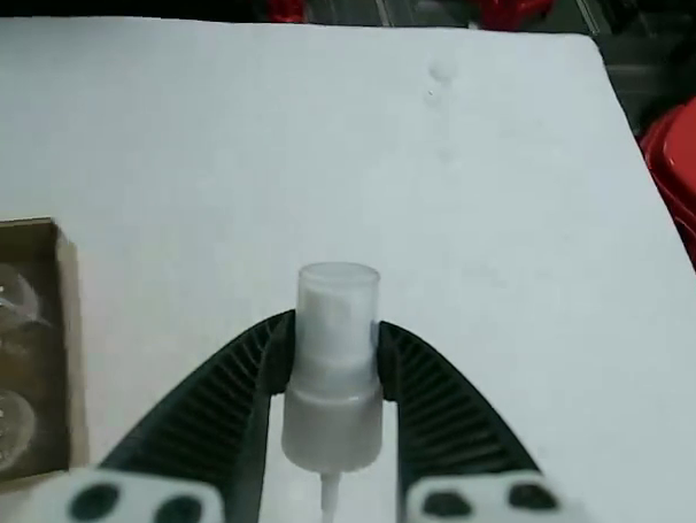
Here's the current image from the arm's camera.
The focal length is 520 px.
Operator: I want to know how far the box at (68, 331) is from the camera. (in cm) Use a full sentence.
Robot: The range from the camera to the box at (68, 331) is 33.1 cm.
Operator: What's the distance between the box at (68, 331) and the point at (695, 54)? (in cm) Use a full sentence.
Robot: The straight-line distance between the box at (68, 331) and the point at (695, 54) is 196.1 cm.
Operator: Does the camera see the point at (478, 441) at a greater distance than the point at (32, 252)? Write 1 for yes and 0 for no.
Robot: 0
